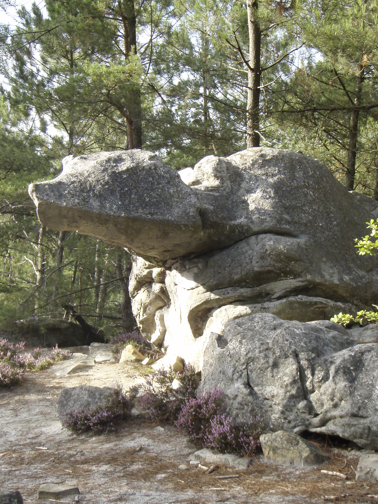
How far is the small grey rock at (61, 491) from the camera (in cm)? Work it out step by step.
Edges: (37, 491), (79, 490)
Physical span ≈ 32.7 cm
Apparent span = sqrt((79 - 37)^2 + (491 - 490)^2) = 42 px
Focal length ≈ 480 px
Distance = focal length * physical span / apparent span = 480 * 32.7 / 42 = 373.7 cm
